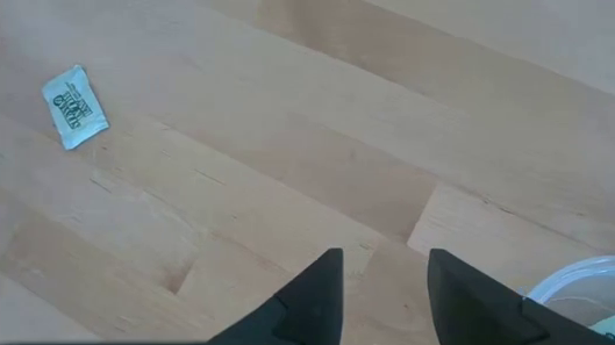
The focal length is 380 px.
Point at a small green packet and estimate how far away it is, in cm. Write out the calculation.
Pixel: (77, 112)
Edges: (52, 117), (94, 97)
Span in pixels = √((94 − 52)² + (117 − 97)²) = 47 px
Physical span ≈ 3.5 cm
Depth = focal length × physical span ÷ span in pixels = 380 × 3.5 ÷ 47 = 28.3 cm
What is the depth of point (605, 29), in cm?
24.4
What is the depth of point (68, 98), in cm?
27.9
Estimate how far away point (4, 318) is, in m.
0.249
